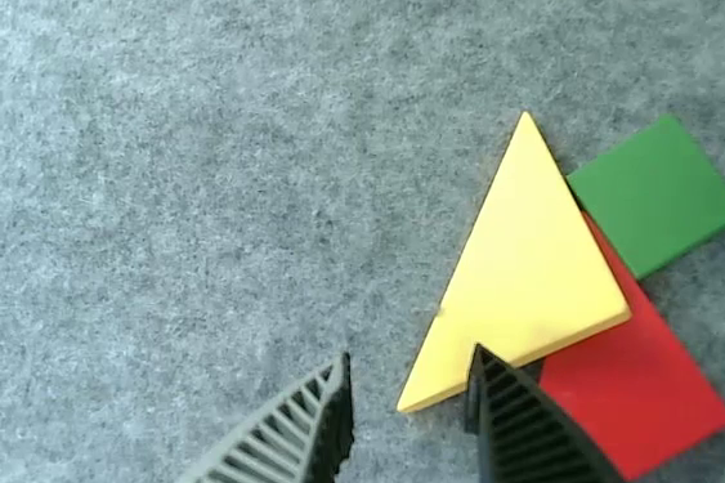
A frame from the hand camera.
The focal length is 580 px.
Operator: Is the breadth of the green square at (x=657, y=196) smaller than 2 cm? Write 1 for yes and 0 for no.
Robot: 0
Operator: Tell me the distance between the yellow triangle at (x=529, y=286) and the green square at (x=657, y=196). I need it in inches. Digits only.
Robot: 1.7
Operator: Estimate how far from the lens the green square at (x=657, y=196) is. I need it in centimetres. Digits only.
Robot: 16.0
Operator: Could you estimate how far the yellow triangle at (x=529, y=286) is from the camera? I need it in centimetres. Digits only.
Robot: 15.6
